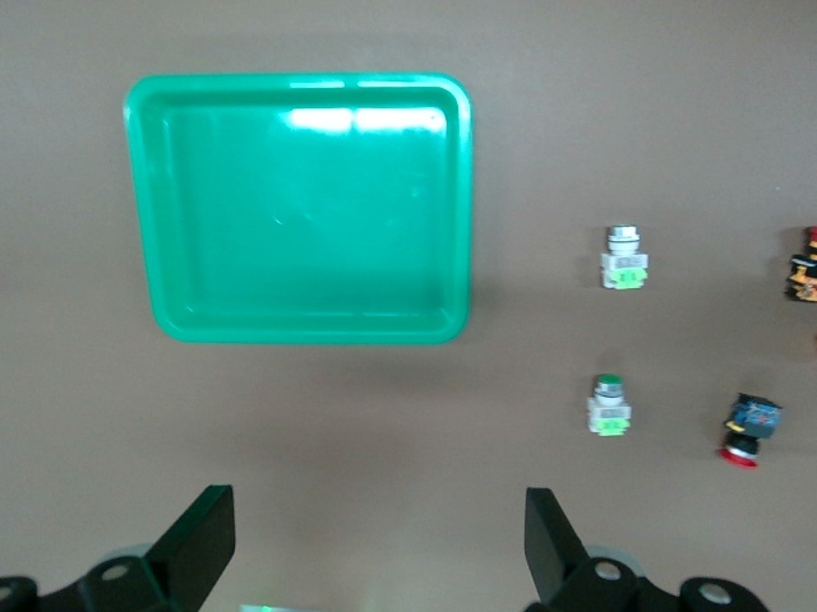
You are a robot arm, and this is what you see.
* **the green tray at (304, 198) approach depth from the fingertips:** 35.9 centimetres
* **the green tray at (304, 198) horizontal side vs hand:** Left
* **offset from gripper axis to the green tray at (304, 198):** 10.2 centimetres to the left and 14.8 centimetres up
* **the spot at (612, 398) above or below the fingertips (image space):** Above
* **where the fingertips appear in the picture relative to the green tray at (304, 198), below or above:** Below
